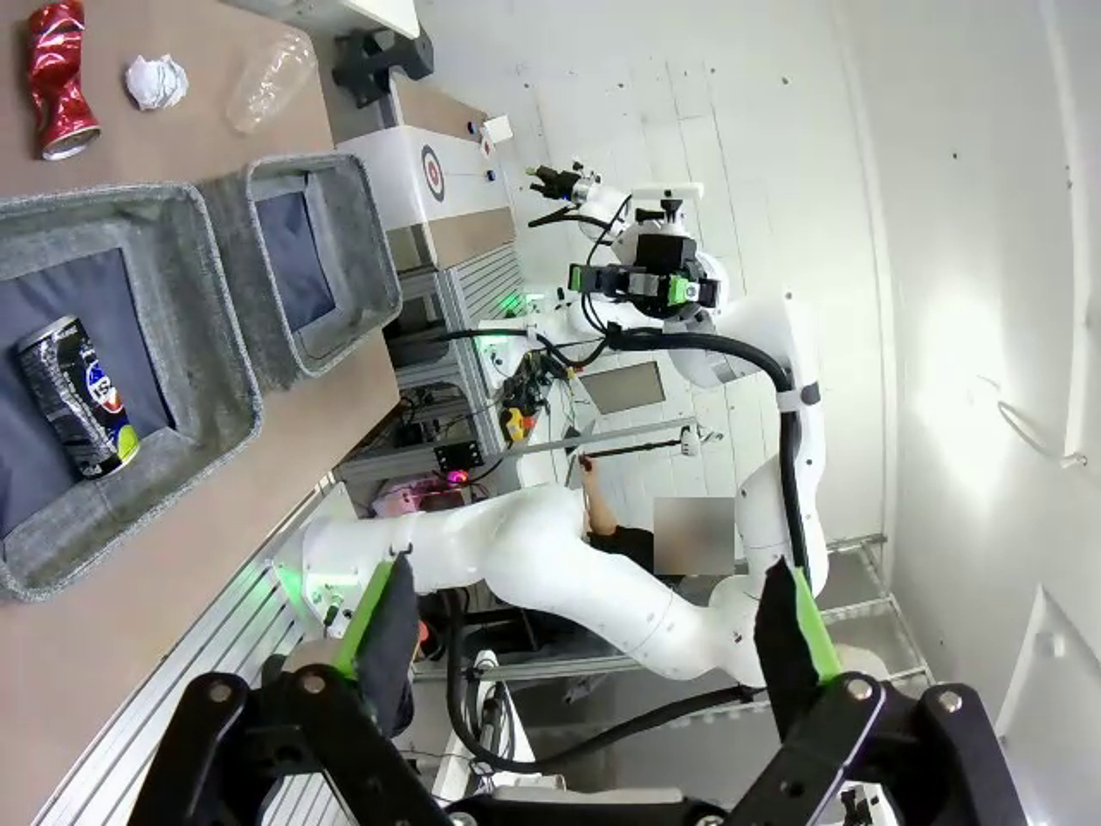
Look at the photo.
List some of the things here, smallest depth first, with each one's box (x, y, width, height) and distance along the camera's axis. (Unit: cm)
black soda can: [15, 315, 124, 163]; 31.1 cm
crumpled white paper: [126, 55, 63, 55]; 43.0 cm
gray felt bin: [0, 184, 261, 417]; 43.5 cm
clear plastic cup: [225, 33, 92, 101]; 63.8 cm
gray felt bin: [200, 153, 201, 236]; 71.5 cm

